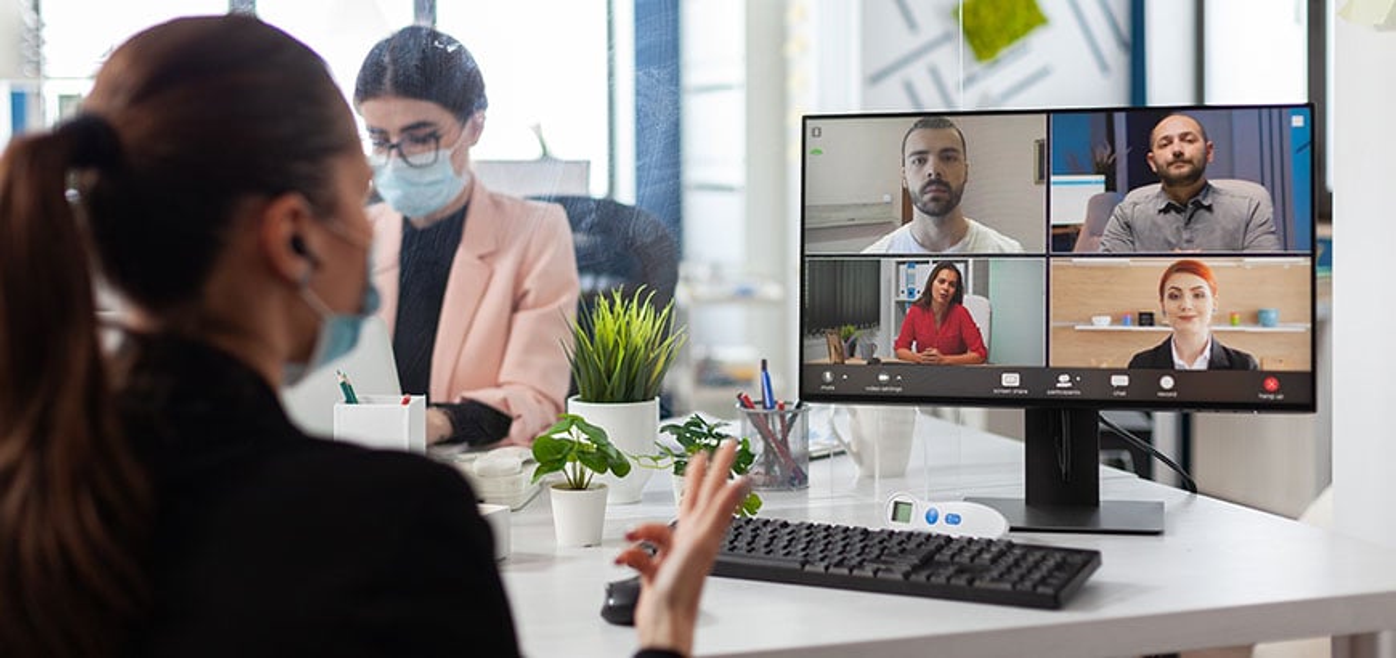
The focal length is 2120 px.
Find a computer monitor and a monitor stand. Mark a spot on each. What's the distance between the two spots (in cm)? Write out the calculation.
Computer monitor: at (1064, 273), depth ≈ 229.0 cm
Monitor stand: at (1069, 480), depth ≈ 233.5 cm
Gap in the image plane ≈ 22.7 cm
Depth gap = 233.5 − 229.0 = 4.5 cm
Distance = √(gap in the image plane² + depth gap²) = √(22.7² + 4.5²) = 23.1 cm
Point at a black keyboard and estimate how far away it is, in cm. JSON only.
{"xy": [905, 562], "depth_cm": 197.7}
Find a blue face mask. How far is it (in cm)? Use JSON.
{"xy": [332, 333], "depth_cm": 159.6}
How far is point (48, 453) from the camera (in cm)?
146.1
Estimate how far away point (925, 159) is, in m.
2.335
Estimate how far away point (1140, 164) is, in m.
2.272
